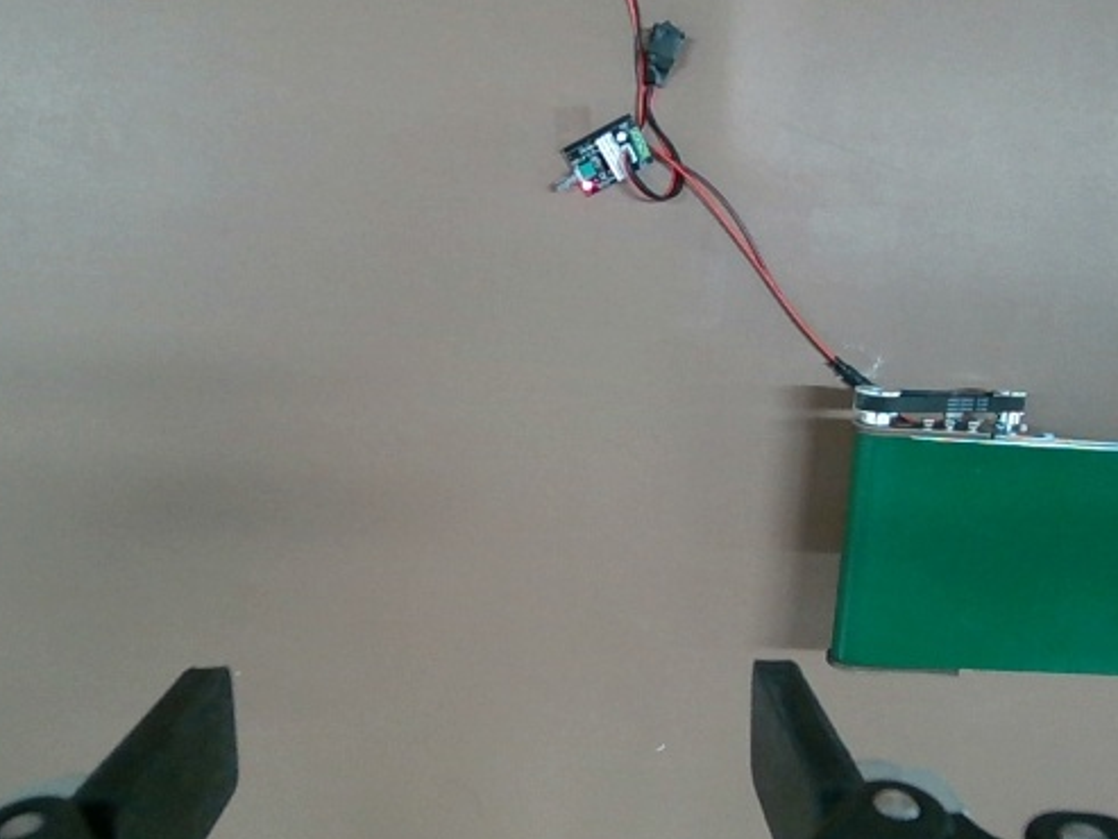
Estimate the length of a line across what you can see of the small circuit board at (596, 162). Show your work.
Real size ~ 6.3 cm
Endpoints: (558, 181), (645, 138)
Size in the image = sqrt((645 - 558)**2 + (181 - 138)**2) = 97 px
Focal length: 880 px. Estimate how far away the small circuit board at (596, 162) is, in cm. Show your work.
Distance = focal length * real size / size in the image = 880 * 6.3 / 97 = 57.2 cm
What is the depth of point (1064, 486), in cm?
54.2
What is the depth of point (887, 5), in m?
0.567
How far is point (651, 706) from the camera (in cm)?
62.6
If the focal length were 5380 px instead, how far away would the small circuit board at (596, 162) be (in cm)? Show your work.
Distance = focal length * real size / size in the image = 5380 * 6.3 / 97 = 349.4 cm
